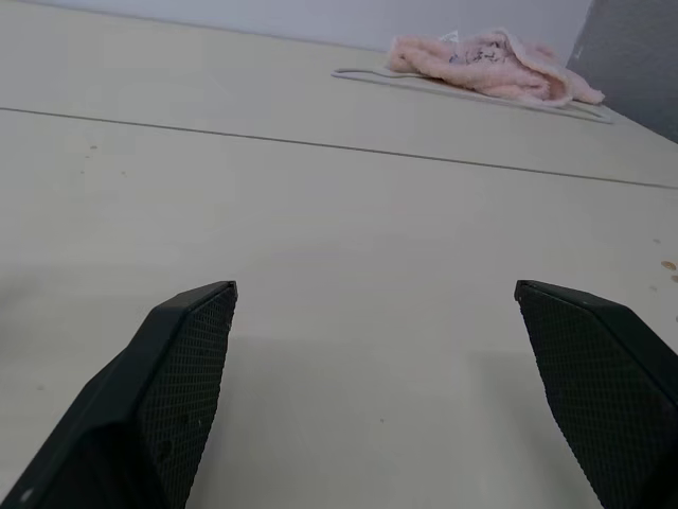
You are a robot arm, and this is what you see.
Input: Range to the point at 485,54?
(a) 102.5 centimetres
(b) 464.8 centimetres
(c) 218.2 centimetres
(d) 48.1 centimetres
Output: (d)
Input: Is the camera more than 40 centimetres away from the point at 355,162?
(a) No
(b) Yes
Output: (a)
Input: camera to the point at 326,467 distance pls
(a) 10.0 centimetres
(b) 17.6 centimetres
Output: (a)
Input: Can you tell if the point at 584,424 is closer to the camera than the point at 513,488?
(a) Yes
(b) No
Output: (a)
